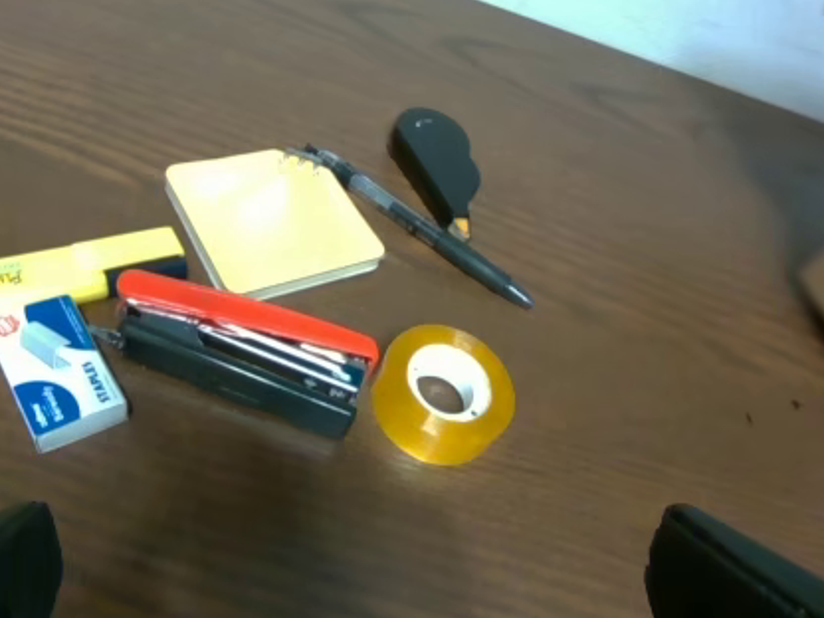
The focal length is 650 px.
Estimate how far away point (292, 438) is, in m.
0.242
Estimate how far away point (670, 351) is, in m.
0.332
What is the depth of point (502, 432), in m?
0.271
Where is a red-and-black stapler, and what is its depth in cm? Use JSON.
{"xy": [262, 355], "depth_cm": 24.2}
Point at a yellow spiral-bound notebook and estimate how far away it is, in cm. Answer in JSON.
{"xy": [280, 232], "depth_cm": 29.4}
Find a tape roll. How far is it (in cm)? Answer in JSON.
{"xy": [434, 351], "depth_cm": 26.4}
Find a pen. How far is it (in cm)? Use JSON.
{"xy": [460, 256], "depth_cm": 32.3}
